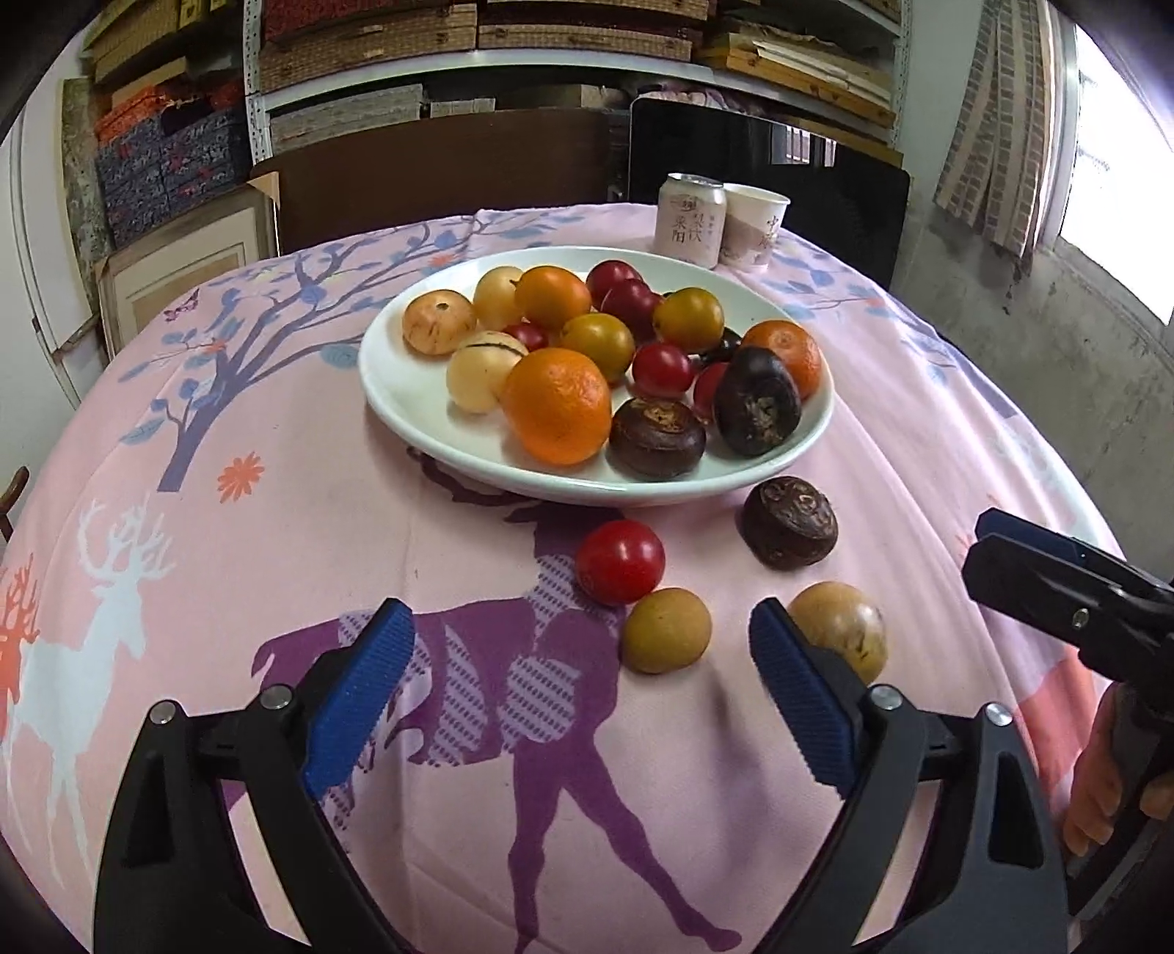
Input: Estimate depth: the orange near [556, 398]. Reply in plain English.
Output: Roughly 16.3 cm from the viewpoint.
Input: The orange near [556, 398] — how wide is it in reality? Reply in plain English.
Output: Probably around 4.0 cm.
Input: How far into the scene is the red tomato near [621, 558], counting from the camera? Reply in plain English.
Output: Maybe 14.3 cm.
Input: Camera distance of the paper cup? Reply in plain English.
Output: About 34.6 cm from the camera.
